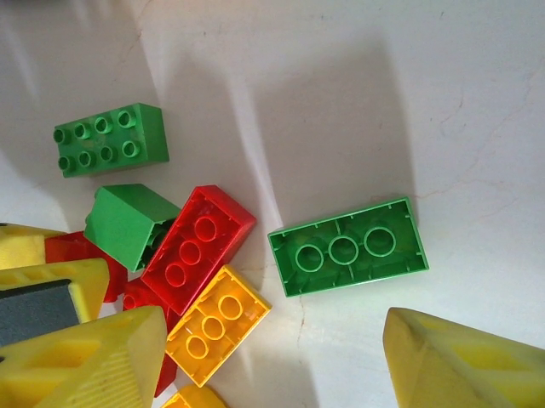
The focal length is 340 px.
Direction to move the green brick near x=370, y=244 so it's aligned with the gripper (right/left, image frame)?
Left.

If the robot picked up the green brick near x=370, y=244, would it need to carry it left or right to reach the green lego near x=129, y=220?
Left.

